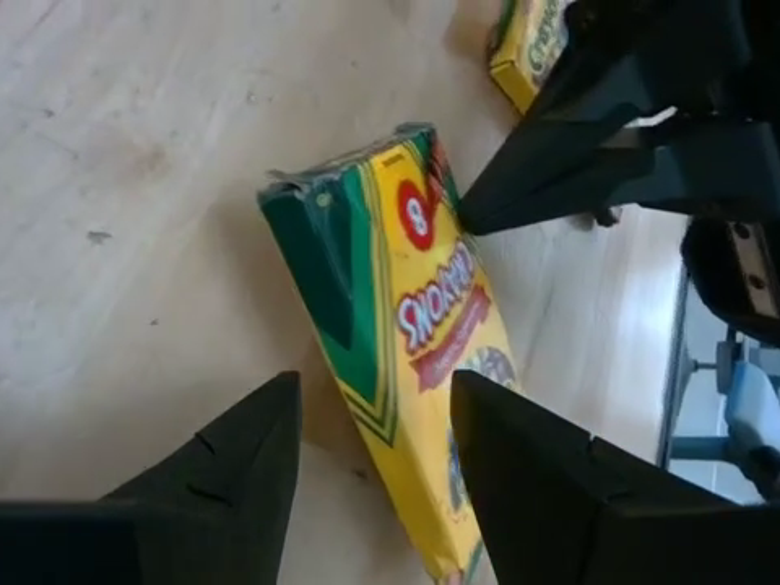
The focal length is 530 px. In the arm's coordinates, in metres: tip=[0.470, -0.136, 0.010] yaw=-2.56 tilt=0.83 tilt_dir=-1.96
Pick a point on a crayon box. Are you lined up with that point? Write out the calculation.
Crayon box: at (402, 309)
Where the gripper would land if lowered straight down: (377, 388)
Offset right in the picture ~ 0.010 m
Offset up in the picture ~ 0.016 m
Picture right, in the arm's axes = (cos(yaw), sin(yaw)) = (cos(-2.56), sin(-2.56)) = (-0.836, -0.549)
Picture up, in the arm's axes = (-sin(yaw), cos(yaw)) = (0.549, -0.836)
Move = offset right * picture right + offset up * picture up = 0.010 * (-0.836, -0.549) + 0.016 * (0.549, -0.836) = (0.000, -0.019) m
Target = tip + move = (0.470, -0.136) + (0.000, -0.019) = (0.470, -0.155) m
Distance to move = sqrt(0.000**2 + (-0.019)**2) = 0.019 m
Lined up (within 0.02 m)? 0.019 < 0.02, so yes
